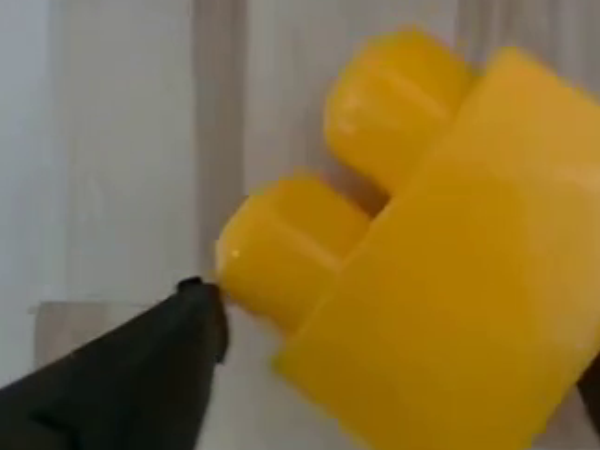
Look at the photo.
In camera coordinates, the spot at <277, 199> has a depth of ten centimetres.
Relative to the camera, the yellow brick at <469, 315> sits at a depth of eight centimetres.
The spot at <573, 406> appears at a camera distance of twelve centimetres.
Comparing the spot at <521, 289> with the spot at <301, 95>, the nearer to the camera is the spot at <521, 289>.
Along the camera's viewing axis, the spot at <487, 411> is eight centimetres out.
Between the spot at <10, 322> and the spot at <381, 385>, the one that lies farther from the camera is the spot at <10, 322>.
